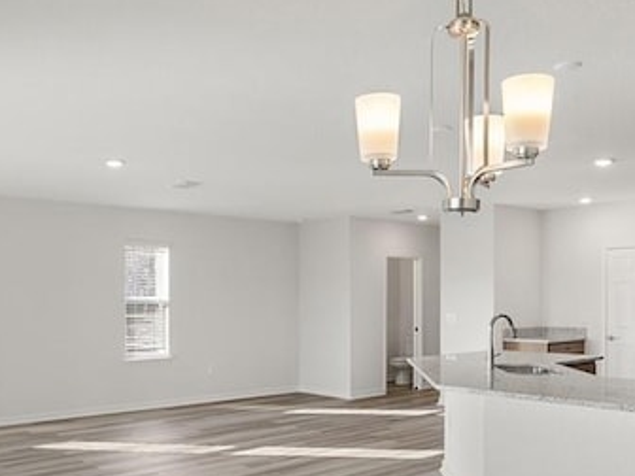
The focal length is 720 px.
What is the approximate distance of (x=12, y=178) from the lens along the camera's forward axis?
264 inches

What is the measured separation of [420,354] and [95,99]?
24.2ft

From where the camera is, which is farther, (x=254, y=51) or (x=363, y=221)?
(x=363, y=221)

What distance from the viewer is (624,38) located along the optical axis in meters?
3.35

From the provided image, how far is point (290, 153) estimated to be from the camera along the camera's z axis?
5690 millimetres

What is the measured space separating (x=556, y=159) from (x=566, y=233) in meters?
3.31

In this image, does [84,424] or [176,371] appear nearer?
[84,424]

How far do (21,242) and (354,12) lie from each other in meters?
6.00

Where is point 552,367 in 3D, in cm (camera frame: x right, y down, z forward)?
(161, 90, 494)

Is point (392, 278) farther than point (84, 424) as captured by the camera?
Yes

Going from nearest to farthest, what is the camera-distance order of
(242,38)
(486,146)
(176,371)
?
(486,146)
(242,38)
(176,371)

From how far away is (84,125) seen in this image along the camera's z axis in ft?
15.7

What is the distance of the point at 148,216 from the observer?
8.93 meters

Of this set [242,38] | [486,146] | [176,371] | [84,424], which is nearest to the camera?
[486,146]

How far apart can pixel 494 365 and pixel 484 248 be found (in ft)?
13.2

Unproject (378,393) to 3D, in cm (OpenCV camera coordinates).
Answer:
(85, 217, 985)

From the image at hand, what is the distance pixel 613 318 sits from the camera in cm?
849

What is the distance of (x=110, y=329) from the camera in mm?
8503

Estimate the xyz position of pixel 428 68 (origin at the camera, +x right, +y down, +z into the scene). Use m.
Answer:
(0.55, -0.83, 3.73)

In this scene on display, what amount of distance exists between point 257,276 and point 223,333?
945 mm

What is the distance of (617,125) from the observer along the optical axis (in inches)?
195

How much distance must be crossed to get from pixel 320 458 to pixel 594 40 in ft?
13.0

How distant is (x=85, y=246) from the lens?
27.5 feet
